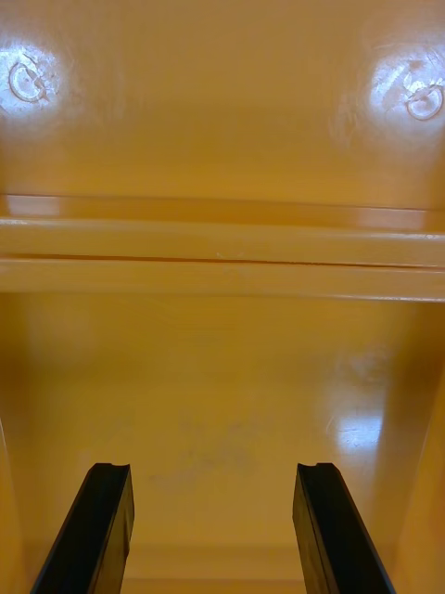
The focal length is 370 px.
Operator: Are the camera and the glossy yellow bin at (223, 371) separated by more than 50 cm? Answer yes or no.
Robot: No
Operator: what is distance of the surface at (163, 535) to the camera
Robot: 28.7 cm or so.
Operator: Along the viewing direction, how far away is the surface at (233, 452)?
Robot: 26.2 cm or so.
